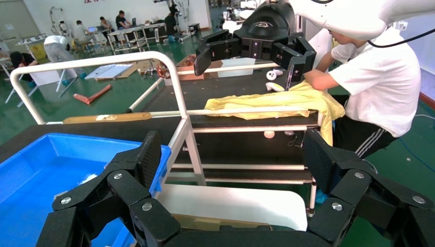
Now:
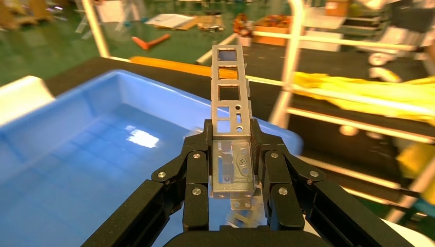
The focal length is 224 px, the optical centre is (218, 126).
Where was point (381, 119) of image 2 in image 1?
[273, 120]
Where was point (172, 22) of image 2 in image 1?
[112, 73]
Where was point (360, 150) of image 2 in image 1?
[280, 147]
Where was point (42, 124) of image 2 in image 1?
out of view
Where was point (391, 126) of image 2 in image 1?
[280, 123]
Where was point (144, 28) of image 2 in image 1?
[85, 83]
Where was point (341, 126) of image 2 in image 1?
[264, 132]
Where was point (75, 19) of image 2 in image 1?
[4, 89]
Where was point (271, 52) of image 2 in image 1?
[193, 86]
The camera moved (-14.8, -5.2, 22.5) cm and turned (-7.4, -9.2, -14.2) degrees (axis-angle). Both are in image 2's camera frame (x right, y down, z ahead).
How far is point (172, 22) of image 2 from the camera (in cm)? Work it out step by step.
Same point in image 1: (112, 73)
Lens distortion: small
Corrected for the turn = (112, 73) rotated by (7.4, 9.2, 14.2) degrees = (168, 25)
Parallax in x = 168 - 172 = -4 px, too small to triangulate
Depth ≈ 434.6 cm
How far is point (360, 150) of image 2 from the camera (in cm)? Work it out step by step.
Same point in image 1: (280, 147)
Lens distortion: small
Corrected for the turn = (280, 147) rotated by (7.4, 9.2, 14.2) degrees = (316, 138)
Parallax in x = 316 - 360 = -44 px
Pixels from centre = 316 - 218 = 98 px
Depth = (focal length × move right - pixels from centre × move ahead) / parallax = (224 × (-14.8) - 98 × 22.5) / (-44) = (-3315.2 - 2205) / (-44) = -5520.2 / (-44) = 125.5 cm
